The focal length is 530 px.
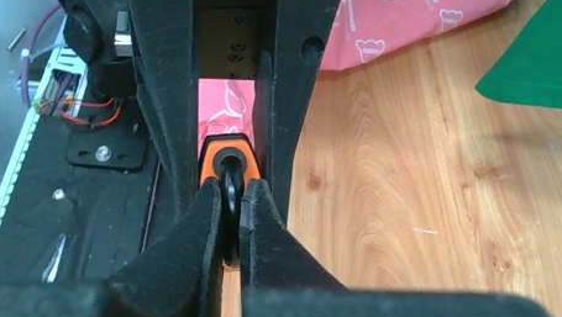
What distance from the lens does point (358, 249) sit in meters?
0.458

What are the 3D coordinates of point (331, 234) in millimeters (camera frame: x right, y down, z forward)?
(43, 65, 463)

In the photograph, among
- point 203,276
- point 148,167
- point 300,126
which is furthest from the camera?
point 148,167

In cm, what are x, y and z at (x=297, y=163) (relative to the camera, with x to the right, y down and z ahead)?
(1.4, 0.4, 49.7)

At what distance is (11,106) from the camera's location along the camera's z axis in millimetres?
494

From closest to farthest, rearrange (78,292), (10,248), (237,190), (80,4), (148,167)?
(78,292) → (237,190) → (80,4) → (10,248) → (148,167)

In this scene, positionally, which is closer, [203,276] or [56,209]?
[203,276]

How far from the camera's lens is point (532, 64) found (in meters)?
0.404

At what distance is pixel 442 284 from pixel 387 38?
247mm

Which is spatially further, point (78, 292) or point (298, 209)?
point (298, 209)

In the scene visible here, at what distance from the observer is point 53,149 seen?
472 mm

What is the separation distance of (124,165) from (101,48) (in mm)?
106

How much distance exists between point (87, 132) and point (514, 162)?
0.407 metres

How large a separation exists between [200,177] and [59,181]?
33.1cm

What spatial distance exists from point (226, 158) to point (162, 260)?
78mm

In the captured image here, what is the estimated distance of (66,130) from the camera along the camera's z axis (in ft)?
1.589

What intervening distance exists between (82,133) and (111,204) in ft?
0.252

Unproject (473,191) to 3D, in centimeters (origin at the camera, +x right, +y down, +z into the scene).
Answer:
(17.8, 3.0, 50.0)

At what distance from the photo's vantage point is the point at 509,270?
1.514 feet

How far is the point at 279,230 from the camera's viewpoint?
0.104 meters

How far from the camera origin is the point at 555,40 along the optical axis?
38.3 centimetres

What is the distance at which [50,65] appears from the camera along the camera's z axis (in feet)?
1.722

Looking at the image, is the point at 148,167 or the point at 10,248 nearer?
the point at 10,248
